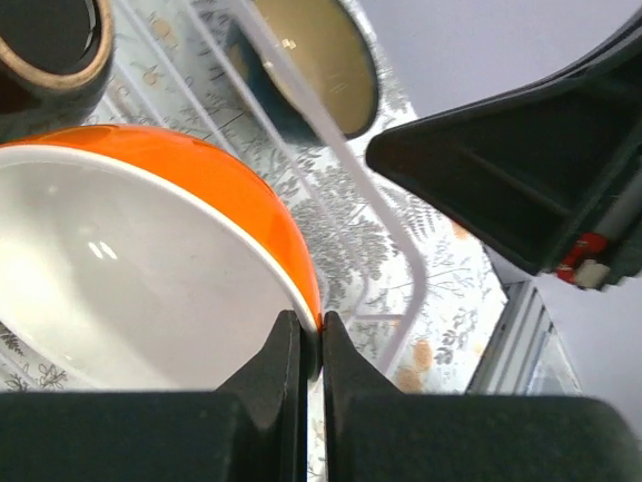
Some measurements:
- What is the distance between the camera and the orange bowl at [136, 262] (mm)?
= 167
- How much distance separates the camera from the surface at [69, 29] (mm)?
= 171
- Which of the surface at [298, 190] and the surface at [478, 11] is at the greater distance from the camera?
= surface at [478, 11]
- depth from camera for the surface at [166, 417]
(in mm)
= 33
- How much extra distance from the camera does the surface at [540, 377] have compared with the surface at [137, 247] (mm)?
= 435
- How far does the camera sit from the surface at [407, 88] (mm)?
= 567
